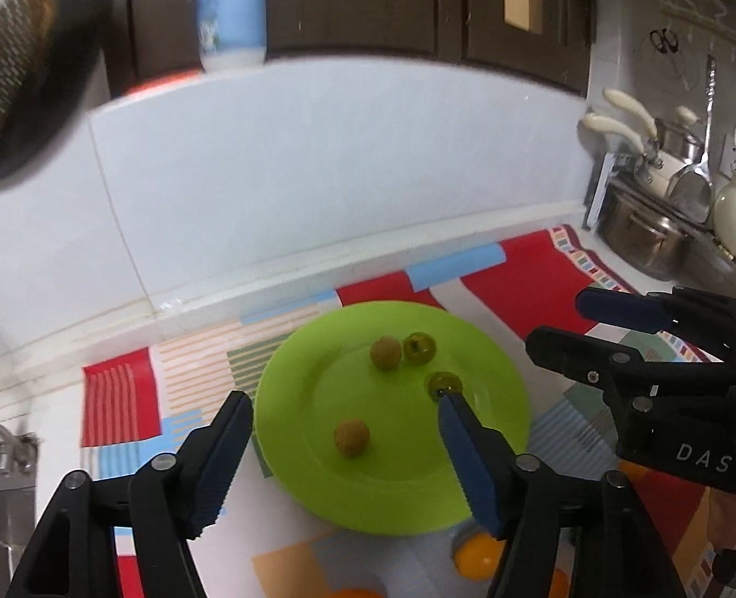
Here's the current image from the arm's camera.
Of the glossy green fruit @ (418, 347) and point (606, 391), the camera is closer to point (606, 391).
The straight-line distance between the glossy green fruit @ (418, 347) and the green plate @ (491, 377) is seven centimetres.
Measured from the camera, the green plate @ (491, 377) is twenty-seven centimetres away.
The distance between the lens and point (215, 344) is thirty centimetres.
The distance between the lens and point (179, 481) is six centimetres.
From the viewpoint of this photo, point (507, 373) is twenty-seven centimetres away.
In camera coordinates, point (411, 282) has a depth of thirty-seven centimetres.
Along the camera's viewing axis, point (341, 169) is thirty centimetres out.
